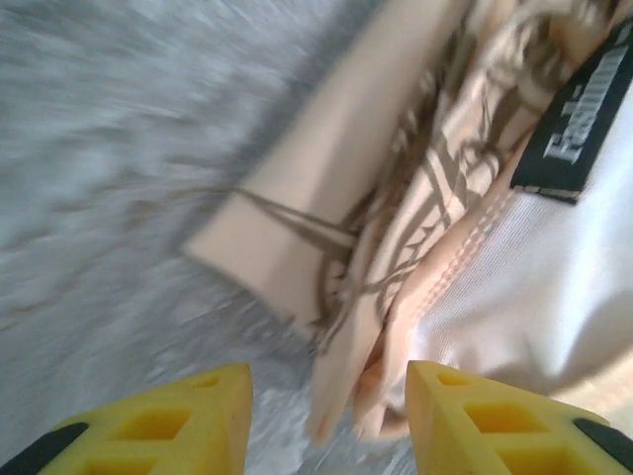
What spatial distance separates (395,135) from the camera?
0.101m

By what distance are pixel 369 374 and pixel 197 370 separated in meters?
0.056

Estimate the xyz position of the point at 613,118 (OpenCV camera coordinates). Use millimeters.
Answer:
(66, -27, 86)

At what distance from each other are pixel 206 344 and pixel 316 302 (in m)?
0.040

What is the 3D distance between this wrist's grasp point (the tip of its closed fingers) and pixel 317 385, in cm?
2.1

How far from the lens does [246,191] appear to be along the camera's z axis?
106mm

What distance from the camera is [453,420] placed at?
6.3 centimetres

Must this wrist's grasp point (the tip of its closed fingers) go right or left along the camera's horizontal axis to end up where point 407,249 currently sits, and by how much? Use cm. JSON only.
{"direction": "right", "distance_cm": 1.9}

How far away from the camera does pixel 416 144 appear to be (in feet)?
0.320

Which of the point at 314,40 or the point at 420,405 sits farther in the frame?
the point at 314,40

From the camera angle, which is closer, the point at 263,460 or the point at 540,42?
the point at 540,42

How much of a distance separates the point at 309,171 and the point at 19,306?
0.313 ft

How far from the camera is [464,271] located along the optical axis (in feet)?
0.335

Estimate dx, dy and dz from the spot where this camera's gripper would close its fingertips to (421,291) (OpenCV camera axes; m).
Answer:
(0.026, -0.021, 0.012)

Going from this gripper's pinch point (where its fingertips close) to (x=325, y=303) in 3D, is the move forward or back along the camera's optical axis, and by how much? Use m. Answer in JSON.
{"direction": "forward", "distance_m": 0.021}

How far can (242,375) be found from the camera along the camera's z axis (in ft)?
0.281

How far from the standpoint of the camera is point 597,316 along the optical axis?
0.098 meters

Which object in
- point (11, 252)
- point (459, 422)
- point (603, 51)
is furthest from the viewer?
point (11, 252)

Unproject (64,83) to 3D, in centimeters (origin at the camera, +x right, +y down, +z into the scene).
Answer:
(-7.3, -4.4, 10.9)

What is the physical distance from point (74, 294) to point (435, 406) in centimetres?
10.7

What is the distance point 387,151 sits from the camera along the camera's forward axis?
4.02 inches

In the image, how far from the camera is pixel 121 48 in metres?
0.110

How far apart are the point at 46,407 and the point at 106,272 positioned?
4.7 centimetres

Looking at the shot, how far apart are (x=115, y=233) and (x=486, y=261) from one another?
106 millimetres

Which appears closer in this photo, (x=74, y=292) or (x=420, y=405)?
(x=420, y=405)

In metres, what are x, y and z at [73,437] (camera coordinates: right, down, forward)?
(-0.039, 0.031, 0.060)

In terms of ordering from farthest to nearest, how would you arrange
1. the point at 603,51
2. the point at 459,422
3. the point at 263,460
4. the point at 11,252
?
the point at 263,460
the point at 11,252
the point at 603,51
the point at 459,422
